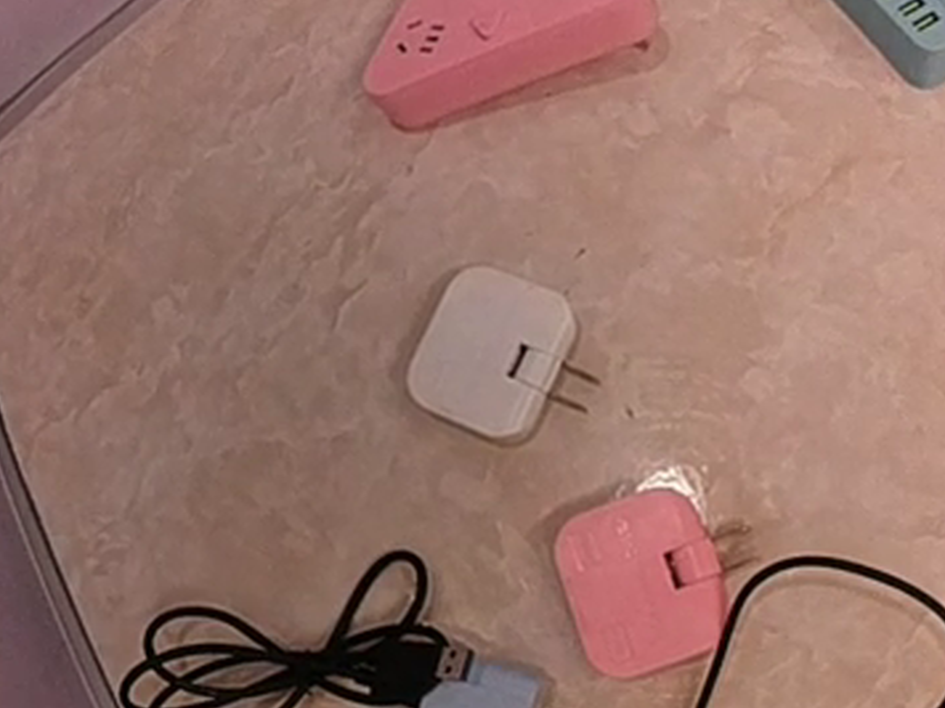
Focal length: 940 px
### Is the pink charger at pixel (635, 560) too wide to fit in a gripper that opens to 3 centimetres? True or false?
true

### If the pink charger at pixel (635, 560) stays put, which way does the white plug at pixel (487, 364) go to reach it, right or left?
right

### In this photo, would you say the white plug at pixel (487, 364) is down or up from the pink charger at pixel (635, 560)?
up

